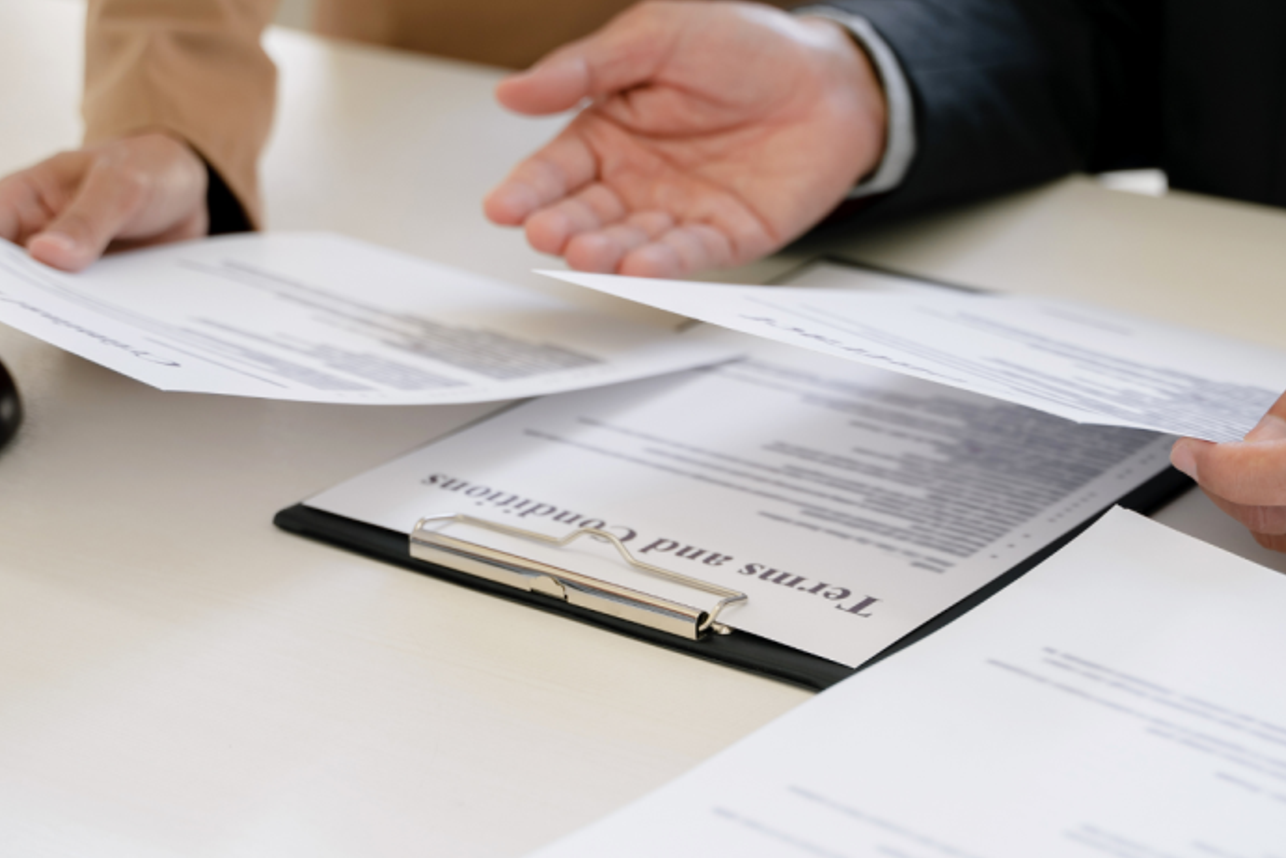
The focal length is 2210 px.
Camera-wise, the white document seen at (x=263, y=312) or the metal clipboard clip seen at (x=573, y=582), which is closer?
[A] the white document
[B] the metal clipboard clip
B
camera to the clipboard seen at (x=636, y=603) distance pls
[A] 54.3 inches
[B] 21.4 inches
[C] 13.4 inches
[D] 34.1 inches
B
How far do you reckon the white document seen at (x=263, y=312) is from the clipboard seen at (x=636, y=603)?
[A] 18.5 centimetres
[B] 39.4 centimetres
A
